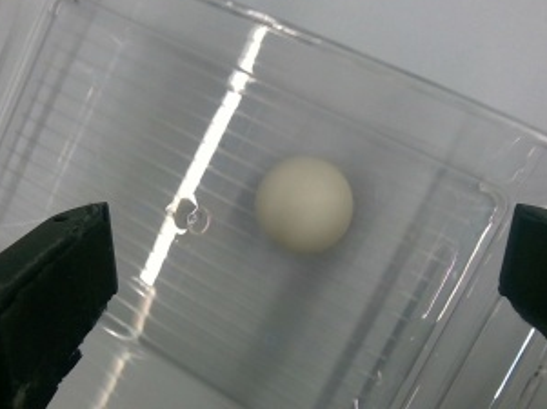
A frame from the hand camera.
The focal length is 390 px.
Operator: Would the white ball at pixel <302, 193> make it through a 4in-wide passage?
Robot: Yep.
Operator: What distance is the white ball at pixel <302, 193> from the camera at?
Robot: 6.6in.
